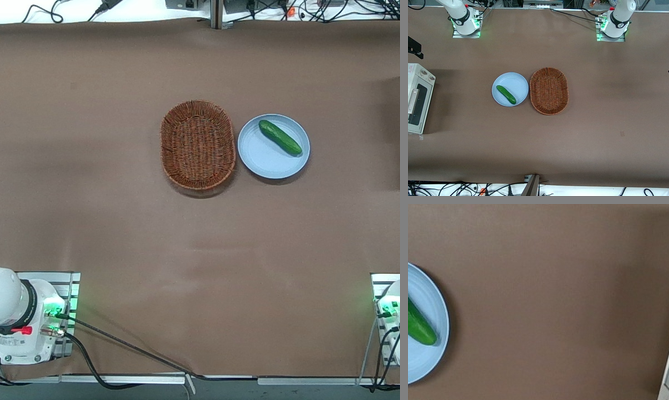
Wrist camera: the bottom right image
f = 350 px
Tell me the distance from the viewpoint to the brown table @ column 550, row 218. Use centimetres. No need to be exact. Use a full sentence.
The camera is separated from the brown table @ column 550, row 218 by 59 cm.
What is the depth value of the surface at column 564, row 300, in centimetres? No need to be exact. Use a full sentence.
The camera is separated from the surface at column 564, row 300 by 60 cm.
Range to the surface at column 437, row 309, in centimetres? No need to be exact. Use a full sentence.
The camera depth at the surface at column 437, row 309 is 61 cm.
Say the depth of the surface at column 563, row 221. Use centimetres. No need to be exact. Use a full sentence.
The surface at column 563, row 221 lies at roughly 59 cm from the camera.
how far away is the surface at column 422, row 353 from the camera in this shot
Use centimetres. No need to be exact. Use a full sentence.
From the lens, the surface at column 422, row 353 is about 62 cm away.
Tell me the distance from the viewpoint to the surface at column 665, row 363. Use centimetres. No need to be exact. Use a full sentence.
From the look of it, the surface at column 665, row 363 is 60 cm from the camera.
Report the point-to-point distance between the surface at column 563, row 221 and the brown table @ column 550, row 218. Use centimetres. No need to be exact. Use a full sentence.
The direct distance between the surface at column 563, row 221 and the brown table @ column 550, row 218 works out to 2 cm.
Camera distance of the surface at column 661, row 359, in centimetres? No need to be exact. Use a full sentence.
The distance from the camera to the surface at column 661, row 359 is 60 cm.
